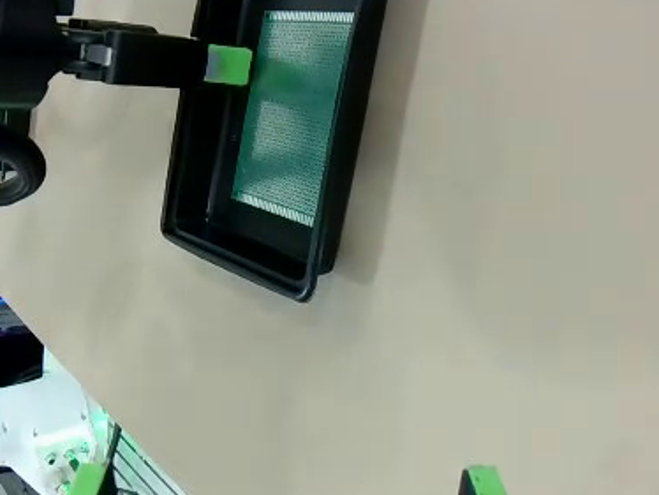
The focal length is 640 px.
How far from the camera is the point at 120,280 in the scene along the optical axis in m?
0.503

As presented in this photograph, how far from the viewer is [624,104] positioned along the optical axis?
0.754 ft

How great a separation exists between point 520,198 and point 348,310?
0.114 m

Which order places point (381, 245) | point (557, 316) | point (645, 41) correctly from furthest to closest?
point (381, 245) > point (557, 316) > point (645, 41)

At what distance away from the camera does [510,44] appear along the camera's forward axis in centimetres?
26.4

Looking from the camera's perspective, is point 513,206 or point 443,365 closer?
point 513,206

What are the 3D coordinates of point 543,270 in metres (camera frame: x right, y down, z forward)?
(0.090, 0.008, 0.257)

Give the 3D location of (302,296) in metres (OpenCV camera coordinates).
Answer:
(-0.013, 0.024, 0.311)

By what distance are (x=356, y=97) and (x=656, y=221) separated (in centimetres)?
15.4

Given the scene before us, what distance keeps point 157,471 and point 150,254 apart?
397mm

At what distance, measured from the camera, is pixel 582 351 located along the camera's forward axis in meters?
0.244

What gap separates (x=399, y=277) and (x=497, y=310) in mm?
57

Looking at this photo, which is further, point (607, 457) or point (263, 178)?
point (263, 178)

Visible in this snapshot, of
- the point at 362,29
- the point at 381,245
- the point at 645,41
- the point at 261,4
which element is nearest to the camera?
the point at 645,41

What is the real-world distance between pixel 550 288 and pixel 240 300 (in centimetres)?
20.5

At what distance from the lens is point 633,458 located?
22.6 centimetres

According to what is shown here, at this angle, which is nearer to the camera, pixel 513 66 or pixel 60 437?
pixel 513 66

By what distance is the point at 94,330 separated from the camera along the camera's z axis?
21.39 inches

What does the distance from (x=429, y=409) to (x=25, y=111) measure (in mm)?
569

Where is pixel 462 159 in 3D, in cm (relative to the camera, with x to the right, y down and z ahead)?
(6.1, -4.1, 28.3)

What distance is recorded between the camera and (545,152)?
10.04 inches

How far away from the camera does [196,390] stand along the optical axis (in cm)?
43.1

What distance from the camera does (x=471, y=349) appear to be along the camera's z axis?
0.281 meters
